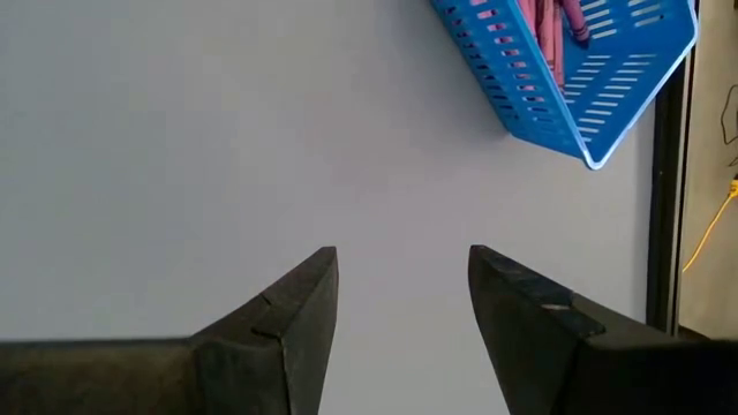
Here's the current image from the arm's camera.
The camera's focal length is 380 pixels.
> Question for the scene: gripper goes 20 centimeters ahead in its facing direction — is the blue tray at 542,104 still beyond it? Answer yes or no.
No
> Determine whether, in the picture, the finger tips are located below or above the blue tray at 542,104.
Below
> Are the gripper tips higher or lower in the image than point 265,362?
Higher
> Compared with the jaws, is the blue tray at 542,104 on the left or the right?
Right
